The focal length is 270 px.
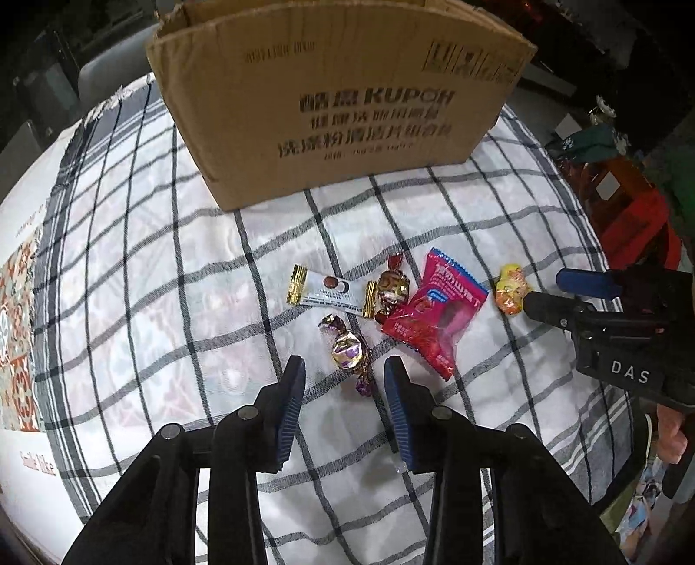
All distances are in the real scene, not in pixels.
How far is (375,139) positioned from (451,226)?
0.310 ft

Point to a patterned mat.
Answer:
(18,313)

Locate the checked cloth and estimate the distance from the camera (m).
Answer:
(174, 270), 0.178 m

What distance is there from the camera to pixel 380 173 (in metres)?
0.212

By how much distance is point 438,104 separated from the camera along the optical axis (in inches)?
5.47

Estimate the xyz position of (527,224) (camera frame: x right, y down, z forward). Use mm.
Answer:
(184, -71, 216)

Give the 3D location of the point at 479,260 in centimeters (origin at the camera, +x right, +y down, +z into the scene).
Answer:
(11.2, -2.9, 19.9)

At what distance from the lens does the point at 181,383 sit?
0.516ft

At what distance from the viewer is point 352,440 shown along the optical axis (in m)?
0.157

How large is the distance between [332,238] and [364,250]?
0.025m

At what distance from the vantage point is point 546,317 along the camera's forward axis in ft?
0.427

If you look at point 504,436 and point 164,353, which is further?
point 164,353

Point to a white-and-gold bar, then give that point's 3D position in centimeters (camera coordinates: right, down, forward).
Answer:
[332,294], at (-0.8, -0.1, 17.4)

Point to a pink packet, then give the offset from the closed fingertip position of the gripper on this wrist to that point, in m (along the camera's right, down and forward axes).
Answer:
(435, 311), offset (0.056, -0.025, 0.027)

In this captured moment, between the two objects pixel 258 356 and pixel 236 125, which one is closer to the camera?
pixel 236 125

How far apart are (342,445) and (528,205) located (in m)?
0.284

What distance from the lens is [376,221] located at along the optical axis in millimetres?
201

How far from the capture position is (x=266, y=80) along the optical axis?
94mm

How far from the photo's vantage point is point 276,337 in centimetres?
17.2

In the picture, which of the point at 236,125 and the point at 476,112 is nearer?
the point at 236,125

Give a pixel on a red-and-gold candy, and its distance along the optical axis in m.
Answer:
(393, 287), 0.169 m

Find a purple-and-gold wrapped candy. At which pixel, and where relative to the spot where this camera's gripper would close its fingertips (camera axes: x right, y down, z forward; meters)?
(348, 350), offset (0.002, -0.002, 0.029)

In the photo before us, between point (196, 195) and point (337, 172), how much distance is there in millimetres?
124
